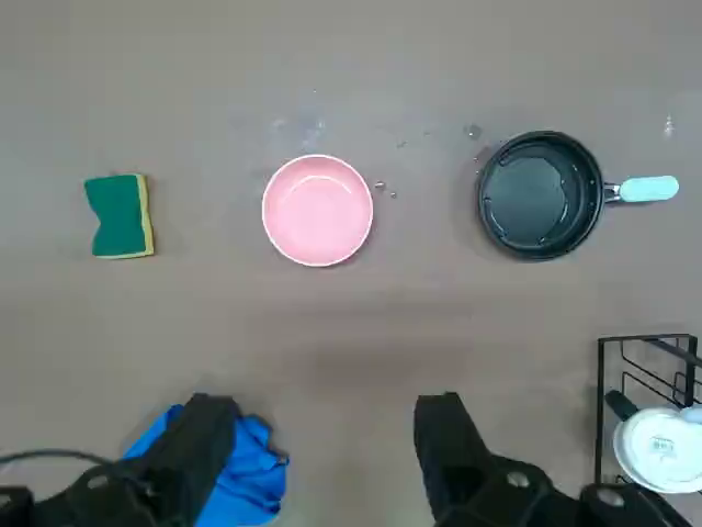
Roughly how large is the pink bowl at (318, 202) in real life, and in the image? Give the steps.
Physical size: about 13.6 cm
Opposite edges: (317, 155), (317, 266)
Size in the image = 266 - 155 = 111 px
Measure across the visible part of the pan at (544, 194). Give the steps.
Physical size: about 14.4 cm
Opposite edges: (541, 131), (593, 227)
Size in the image = sqrt((593 - 541)^2 + (227 - 131)^2) = 109 px
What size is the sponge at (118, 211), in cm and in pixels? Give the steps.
Physical size: about 10.3 cm
Opposite edges: (114, 176), (124, 257)
Size in the image = sqrt((124 - 114)^2 + (257 - 176)^2) = 82 px
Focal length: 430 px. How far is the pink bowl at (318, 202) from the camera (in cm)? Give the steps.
Distance = focal length * physical size / size in the image = 430 * 13.6 / 111 = 52.7 cm
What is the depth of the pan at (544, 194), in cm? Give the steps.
Distance = focal length * physical size / size in the image = 430 * 14.4 / 109 = 56.8 cm
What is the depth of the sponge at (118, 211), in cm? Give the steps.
Distance = focal length * physical size / size in the image = 430 * 10.3 / 82 = 54.0 cm
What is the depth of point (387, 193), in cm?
56.7
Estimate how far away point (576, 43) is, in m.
0.544
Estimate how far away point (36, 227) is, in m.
0.572
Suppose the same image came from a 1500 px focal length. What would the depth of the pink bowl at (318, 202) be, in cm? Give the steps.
Distance = focal length * physical size / size in the image = 1500 * 13.6 / 111 = 183.8 cm
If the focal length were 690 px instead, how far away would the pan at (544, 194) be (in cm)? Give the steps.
Distance = focal length * physical size / size in the image = 690 * 14.4 / 109 = 91.2 cm
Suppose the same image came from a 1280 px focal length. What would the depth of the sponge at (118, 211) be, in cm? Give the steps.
Distance = focal length * physical size / size in the image = 1280 * 10.3 / 82 = 160.8 cm
